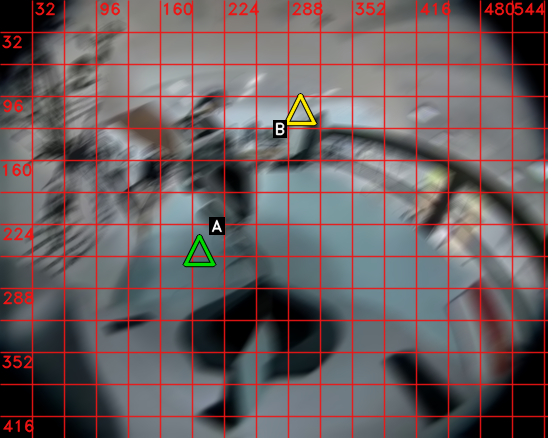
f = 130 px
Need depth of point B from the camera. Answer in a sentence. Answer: It's about 4.932 m away.
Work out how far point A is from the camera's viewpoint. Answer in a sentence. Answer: Point A sits about 0.240 m away.
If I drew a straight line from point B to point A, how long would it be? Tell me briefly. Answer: Roughly 7.141 m in a straight line.
